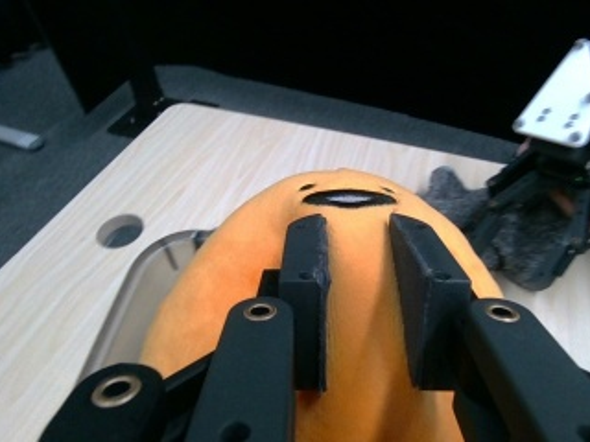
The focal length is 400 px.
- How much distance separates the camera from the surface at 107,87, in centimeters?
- 153.3 centimeters, roughly.
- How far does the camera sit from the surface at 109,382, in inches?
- Depth: 2.4 inches.
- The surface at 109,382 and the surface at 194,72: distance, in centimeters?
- Best guess: 203.0 centimeters.
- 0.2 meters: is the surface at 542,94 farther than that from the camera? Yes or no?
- yes
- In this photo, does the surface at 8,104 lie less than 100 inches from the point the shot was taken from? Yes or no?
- yes
